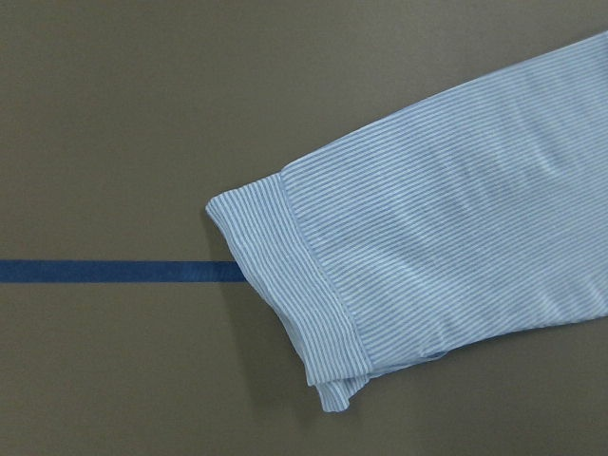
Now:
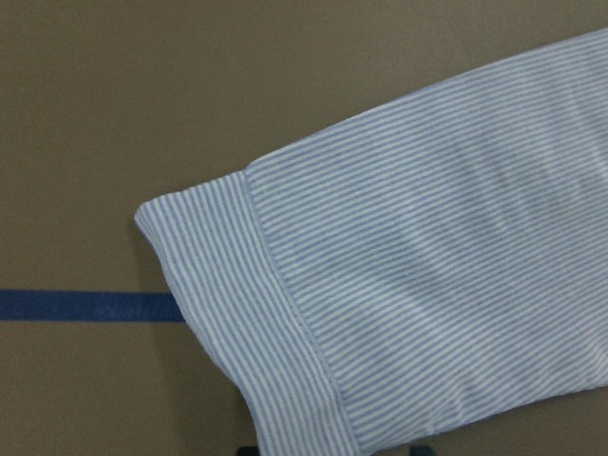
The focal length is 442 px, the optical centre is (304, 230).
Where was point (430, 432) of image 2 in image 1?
[421, 355]
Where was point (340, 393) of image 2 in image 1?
[356, 326]
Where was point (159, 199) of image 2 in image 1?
[223, 194]
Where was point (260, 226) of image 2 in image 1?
[293, 212]
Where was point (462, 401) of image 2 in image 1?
[443, 333]
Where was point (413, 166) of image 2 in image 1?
[400, 165]
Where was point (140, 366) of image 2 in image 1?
[214, 313]
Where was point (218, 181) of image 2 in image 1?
[262, 181]
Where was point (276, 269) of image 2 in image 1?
[306, 241]
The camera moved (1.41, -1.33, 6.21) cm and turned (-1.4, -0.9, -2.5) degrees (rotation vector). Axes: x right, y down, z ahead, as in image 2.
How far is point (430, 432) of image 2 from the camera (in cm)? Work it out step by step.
In image 1: (421, 355)
Lens distortion: small
With the camera's turn undone = (421, 355) rotated by (1.4, 0.9, 2.5) degrees = (422, 349)
Shift in y = 349 - 432 = -83 px
Pixels from centre = 349 - 230 = 119 px
Depth = (focal length * move down - pixels from centre * move ahead) / shift = (442 * (-1.33) - 119 * 6.21) / (-83) = (-587.86 - 738.99) / (-83) = -1326.85 / (-83) = 16.0 cm
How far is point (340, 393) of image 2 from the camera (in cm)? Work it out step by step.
In image 1: (356, 326)
Lens distortion: small
With the camera's turn undone = (356, 326) rotated by (1.4, 0.9, 2.5) degrees = (359, 317)
Shift in y = 317 - 393 = -76 px
Pixels from centre = 317 - 230 = 87 px
Depth = (focal length * move down - pixels from centre * move ahead) / shift = (442 * (-1.33) - 87 * 6.21) / (-76) = (-587.86 - 540.27) / (-76) = -1128.13 / (-76) = 14.8 cm
